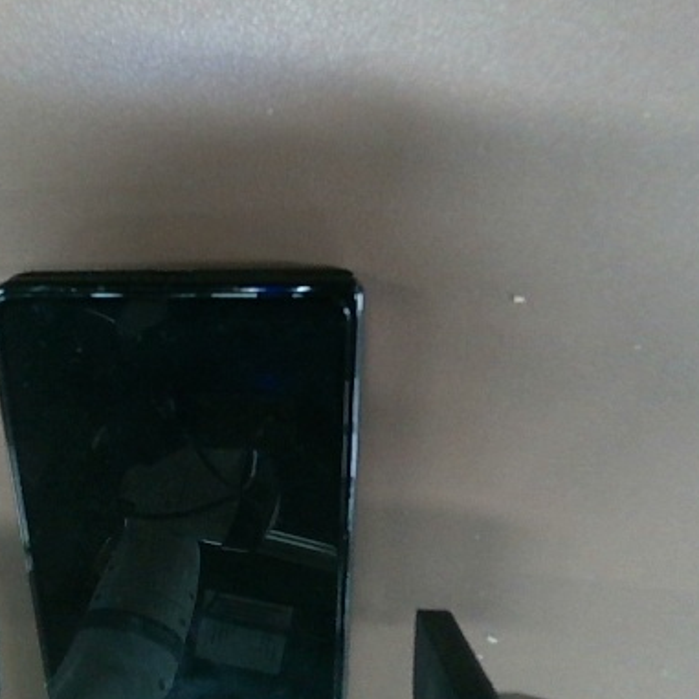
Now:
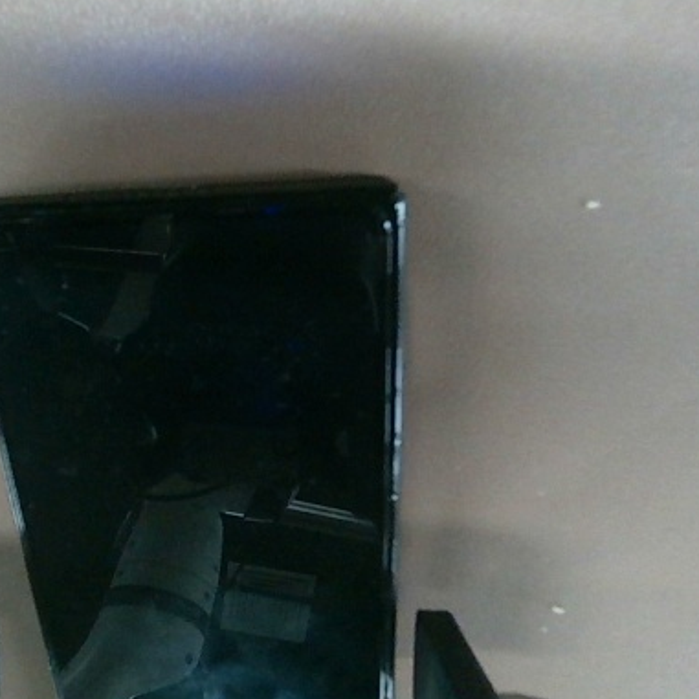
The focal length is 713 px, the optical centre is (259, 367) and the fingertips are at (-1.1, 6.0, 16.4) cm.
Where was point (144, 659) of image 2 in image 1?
[117, 683]
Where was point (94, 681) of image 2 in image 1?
out of view
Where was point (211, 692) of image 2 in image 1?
out of view
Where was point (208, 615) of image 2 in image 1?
[183, 642]
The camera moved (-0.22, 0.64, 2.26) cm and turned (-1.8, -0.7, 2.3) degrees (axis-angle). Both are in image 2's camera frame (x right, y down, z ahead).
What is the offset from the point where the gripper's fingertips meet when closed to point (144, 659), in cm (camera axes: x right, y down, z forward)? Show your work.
In image 1: (117, 683)
Lens distortion: small
With the camera's turn undone = (117, 683) rotated by (1.8, 0.7, -2.3) degrees = (140, 661)
Disparity in x = 140 - 144 = -4 px, too small to triangulate
Estimated depth ~ 14.4 cm
Right of the camera = (x - centre x) * depth / focal length = (144 - 259) * 14.4 / 713 = -2.3 cm
Down from the camera = (y - centre y) * depth / focal length = (659 - 367) * 14.4 / 713 = 5.9 cm
From the fingertips = (right, down, depth) - fingertips = (-2.3, 5.9, 14.4) - (-1.1, 6.0, 16.4) = (-1.2, -0.1, -2.0) cm
If I closed now, would that point be between the fingertips? yes
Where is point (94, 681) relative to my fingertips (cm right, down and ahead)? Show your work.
In image 1: out of view, so can't triangulate
Estimated depth ~ 14.8 cm
Right of the camera = (x - centre x) * depth / focal length = (94 - 259) * 14.8 / 713 = -3.4 cm
Down from the camera = (y - centre y) * depth / focal length = (681 - 367) * 14.8 / 713 = 6.5 cm
From the fingertips = (right, down, depth) - fingertips = (-3.4, 6.5, 14.8) - (-1.1, 6.0, 16.4) = (-2.3, 0.5, -1.6) cm
If I closed now, would that point be between the fingertips? maybe
